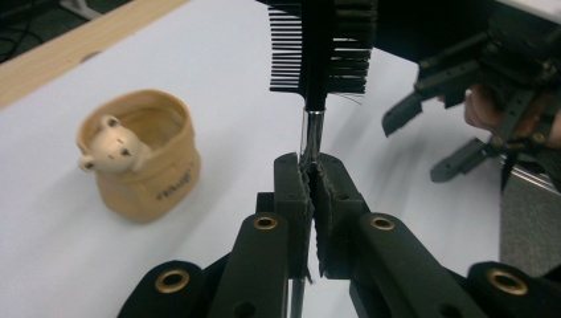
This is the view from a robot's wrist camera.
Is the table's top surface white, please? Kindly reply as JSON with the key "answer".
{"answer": "yes"}
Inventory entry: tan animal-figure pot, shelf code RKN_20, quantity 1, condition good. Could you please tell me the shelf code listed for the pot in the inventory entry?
RKN_20
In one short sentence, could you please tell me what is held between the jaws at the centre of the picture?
It is the thin handle of a black brush with comb teeth.
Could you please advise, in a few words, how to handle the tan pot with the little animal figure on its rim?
Gently, avoiding the animal figure.
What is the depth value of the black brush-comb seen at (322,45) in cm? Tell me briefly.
8.5cm.
